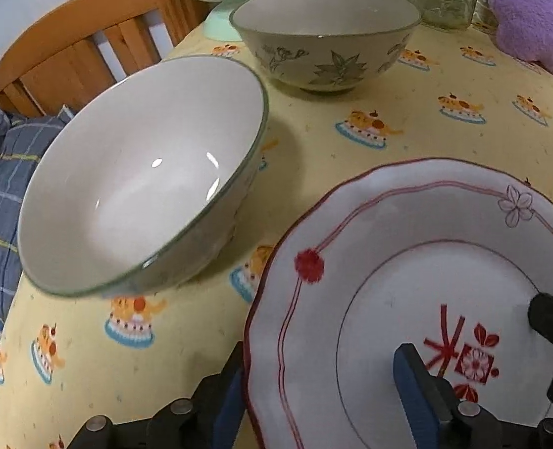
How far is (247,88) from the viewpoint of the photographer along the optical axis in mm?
115

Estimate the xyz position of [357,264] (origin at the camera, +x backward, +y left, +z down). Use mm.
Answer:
(-122, -33, 16)

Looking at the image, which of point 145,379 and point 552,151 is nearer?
point 145,379

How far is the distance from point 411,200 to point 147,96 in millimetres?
145

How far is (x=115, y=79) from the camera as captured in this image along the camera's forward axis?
60.8cm

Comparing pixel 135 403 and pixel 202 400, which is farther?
pixel 135 403

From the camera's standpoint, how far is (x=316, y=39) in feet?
0.46

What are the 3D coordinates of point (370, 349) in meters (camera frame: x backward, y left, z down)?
(-0.114, -0.038, 0.051)

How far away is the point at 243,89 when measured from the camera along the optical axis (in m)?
0.12

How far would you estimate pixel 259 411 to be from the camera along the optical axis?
0.09m

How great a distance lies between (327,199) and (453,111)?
0.15 metres

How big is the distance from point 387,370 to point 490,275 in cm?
7.0

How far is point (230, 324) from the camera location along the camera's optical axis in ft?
0.45

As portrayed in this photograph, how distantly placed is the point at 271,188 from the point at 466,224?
0.347 ft

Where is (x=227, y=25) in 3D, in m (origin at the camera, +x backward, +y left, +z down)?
(-0.293, 0.065, -0.230)

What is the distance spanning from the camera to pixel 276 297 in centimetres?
10.8

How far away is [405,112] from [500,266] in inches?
4.92

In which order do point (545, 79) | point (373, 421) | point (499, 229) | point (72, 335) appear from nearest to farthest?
point (373, 421) → point (499, 229) → point (72, 335) → point (545, 79)

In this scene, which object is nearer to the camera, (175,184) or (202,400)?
(202,400)

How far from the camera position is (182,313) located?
0.14 meters

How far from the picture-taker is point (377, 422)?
97 millimetres

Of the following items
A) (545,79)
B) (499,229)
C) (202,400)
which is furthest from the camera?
(545,79)

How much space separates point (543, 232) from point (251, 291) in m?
0.15
